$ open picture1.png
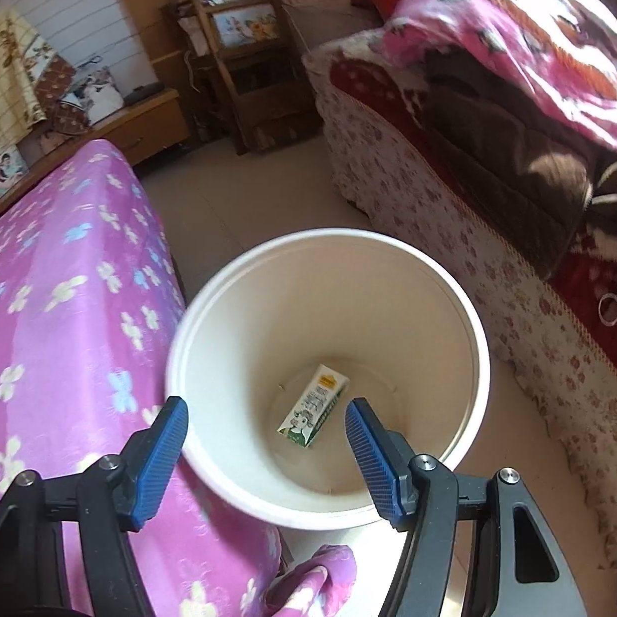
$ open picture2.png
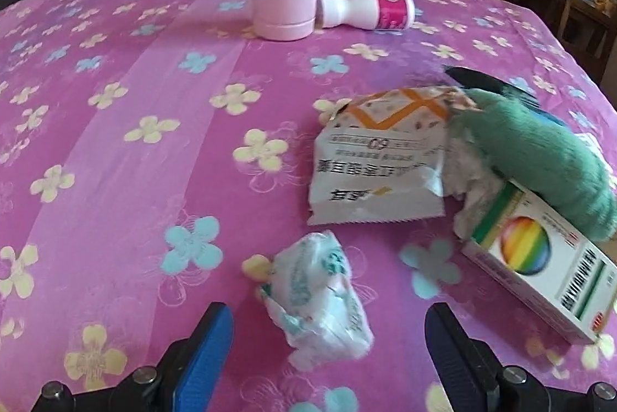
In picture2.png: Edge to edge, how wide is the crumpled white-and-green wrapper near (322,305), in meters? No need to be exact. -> 0.04
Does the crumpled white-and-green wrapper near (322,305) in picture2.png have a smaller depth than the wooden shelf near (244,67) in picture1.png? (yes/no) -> Yes
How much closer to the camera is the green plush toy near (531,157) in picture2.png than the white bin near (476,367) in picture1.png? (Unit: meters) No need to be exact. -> 0.03
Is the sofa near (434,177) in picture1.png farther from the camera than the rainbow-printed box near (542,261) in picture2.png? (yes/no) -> Yes
